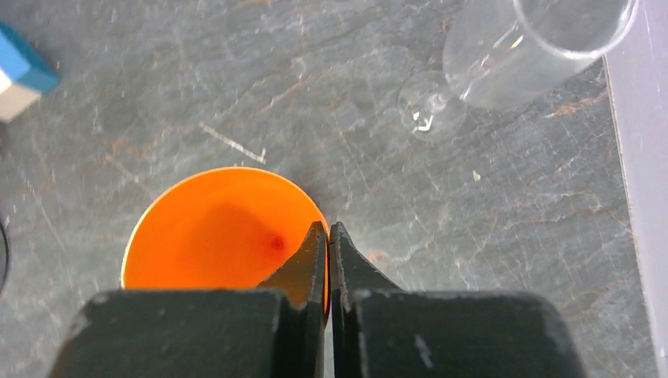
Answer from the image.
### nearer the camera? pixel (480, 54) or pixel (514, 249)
Pixel (480, 54).

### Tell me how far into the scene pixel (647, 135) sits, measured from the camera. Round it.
0.33 m.

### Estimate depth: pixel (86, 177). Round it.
0.30 m.

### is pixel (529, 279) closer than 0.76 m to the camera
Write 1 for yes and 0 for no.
1

